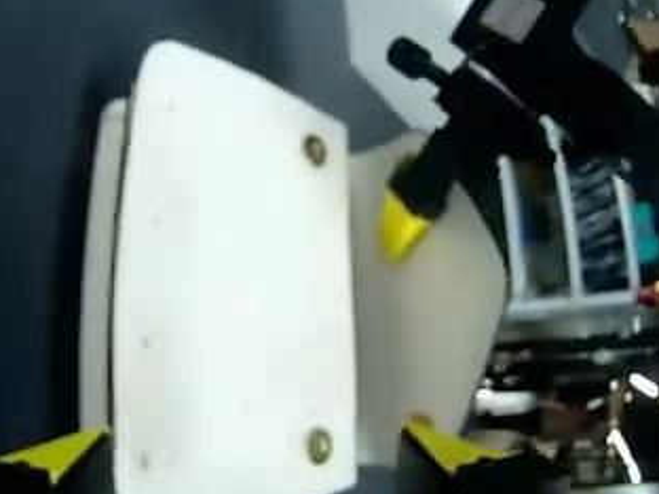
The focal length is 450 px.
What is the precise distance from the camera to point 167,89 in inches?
6.70

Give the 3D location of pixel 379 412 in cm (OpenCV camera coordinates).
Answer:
(3.0, 9.3, 24.1)

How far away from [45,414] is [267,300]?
0.363 ft

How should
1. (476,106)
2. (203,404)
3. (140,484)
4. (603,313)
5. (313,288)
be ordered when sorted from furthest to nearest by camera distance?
1. (603,313)
2. (313,288)
3. (476,106)
4. (203,404)
5. (140,484)

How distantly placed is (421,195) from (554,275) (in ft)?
9.362

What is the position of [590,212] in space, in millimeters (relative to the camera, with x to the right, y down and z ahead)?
(1509, -208, 2260)

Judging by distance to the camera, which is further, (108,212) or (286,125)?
(286,125)

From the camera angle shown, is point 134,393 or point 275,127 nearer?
point 134,393

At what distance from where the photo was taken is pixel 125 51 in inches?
8.31

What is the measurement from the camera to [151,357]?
0.483 feet

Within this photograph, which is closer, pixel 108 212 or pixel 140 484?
pixel 140 484

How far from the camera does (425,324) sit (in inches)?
9.16

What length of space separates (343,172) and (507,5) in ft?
0.432

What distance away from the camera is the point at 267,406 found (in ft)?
0.611

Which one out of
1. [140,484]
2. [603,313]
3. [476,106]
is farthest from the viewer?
[603,313]

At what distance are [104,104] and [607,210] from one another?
2.642 metres

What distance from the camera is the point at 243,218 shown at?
0.193 m

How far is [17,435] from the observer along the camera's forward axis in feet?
0.449

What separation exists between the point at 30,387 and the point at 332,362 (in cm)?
14.4

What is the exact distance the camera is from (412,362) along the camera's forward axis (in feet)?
0.766

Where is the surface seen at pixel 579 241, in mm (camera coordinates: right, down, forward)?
(1421, -42, 2251)

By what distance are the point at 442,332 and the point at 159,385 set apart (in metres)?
0.142

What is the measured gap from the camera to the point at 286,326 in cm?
20.3
